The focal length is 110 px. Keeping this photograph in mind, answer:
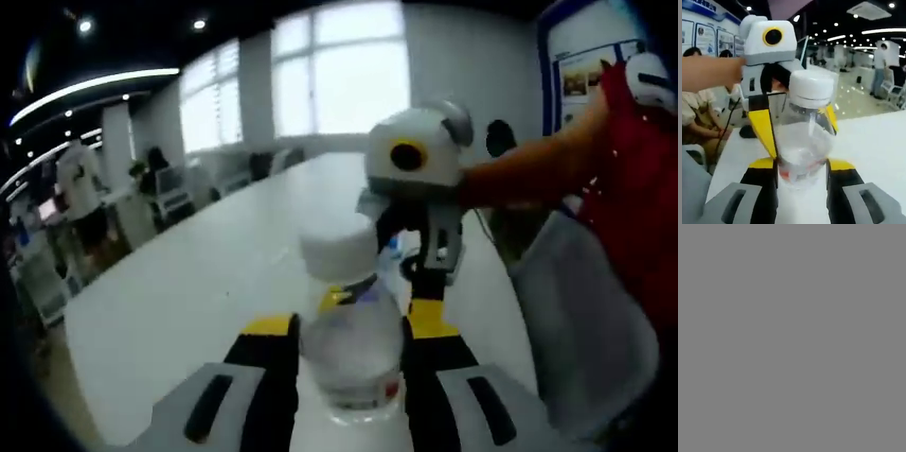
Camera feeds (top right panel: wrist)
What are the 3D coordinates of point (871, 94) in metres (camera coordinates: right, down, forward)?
(2.378, -0.512, 2.920)

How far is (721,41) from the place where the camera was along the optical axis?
1858 mm

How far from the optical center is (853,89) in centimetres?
354.2

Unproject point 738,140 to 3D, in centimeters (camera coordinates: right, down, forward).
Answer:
(-22.5, 11.5, 41.7)

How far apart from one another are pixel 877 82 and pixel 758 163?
3.569m

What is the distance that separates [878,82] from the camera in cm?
253.9

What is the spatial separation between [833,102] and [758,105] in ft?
6.851

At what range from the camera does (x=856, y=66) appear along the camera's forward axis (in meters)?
4.421

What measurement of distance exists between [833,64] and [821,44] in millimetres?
1108

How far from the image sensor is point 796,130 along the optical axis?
9.1cm

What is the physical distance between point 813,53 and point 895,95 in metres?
4.061

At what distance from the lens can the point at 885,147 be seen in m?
0.323

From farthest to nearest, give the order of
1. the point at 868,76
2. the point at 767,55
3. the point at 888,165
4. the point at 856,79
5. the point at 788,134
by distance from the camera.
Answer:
the point at 856,79 → the point at 868,76 → the point at 888,165 → the point at 767,55 → the point at 788,134

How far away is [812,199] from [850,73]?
5.555 m

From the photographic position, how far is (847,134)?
429 millimetres

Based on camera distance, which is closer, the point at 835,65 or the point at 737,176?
the point at 737,176

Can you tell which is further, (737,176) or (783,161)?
(737,176)

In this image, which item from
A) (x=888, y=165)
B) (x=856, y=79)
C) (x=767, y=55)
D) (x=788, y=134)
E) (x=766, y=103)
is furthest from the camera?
(x=856, y=79)

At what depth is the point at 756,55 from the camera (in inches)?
5.41

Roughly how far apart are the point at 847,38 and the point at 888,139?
5.499 m

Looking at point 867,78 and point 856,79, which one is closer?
point 867,78

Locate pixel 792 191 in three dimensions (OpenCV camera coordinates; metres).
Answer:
(-0.007, 0.201, 0.240)

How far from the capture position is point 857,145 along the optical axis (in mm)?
364
